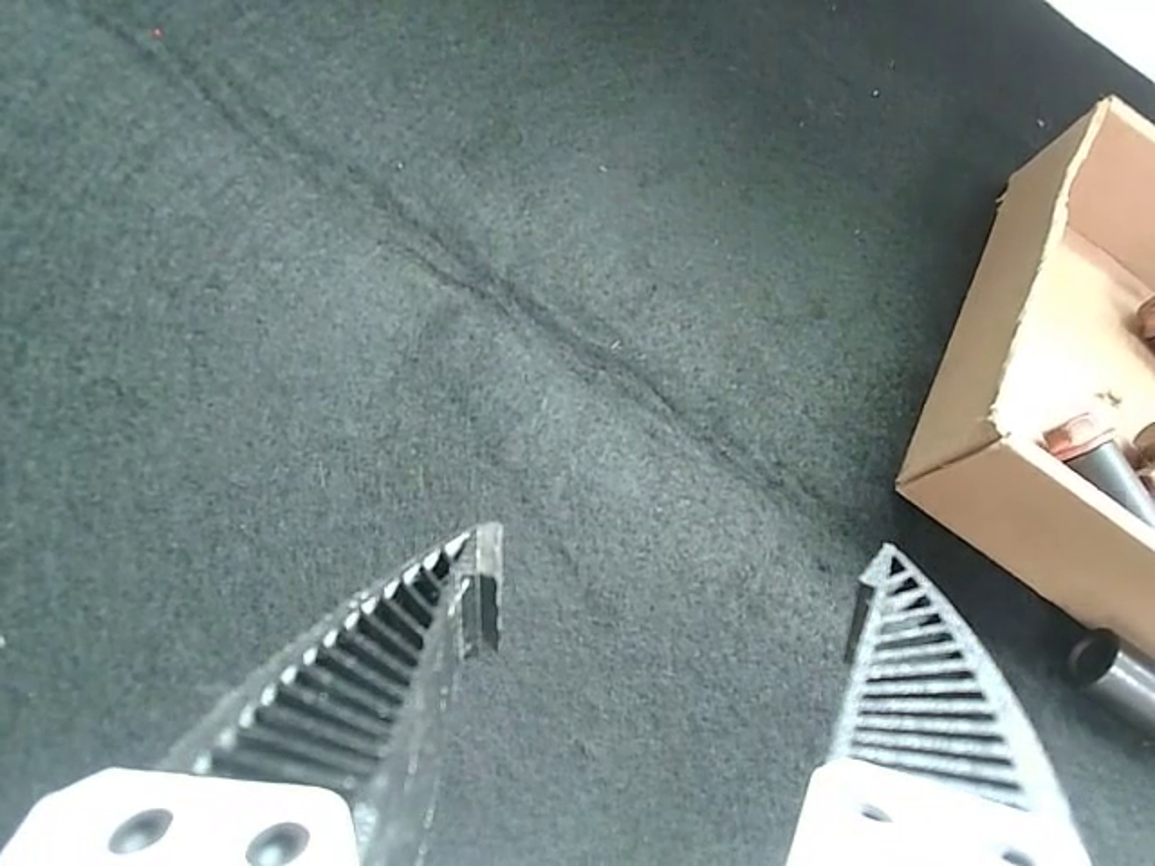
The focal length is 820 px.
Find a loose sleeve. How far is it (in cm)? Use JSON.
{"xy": [1110, 670], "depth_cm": 19.6}
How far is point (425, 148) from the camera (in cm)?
21.4
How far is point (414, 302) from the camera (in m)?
0.195
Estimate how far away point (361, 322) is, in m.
0.189
